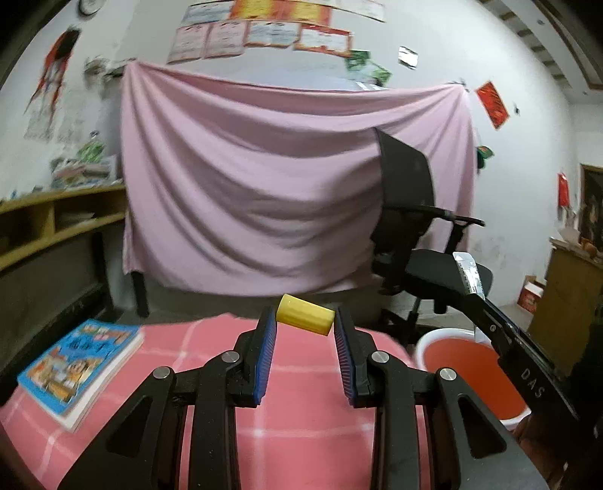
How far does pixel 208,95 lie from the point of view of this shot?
Its depth is about 76.2 cm.
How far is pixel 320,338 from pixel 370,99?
They're about 105.2 cm apart.
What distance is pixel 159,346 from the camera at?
Estimated at 25.7 cm.
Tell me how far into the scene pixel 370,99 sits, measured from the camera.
Roughly 87.4 cm from the viewpoint.
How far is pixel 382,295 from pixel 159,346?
It's about 116.0 cm.
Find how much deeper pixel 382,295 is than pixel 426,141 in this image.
By about 25.2 cm.
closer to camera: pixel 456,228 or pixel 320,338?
Pixel 320,338 is nearer the lens.
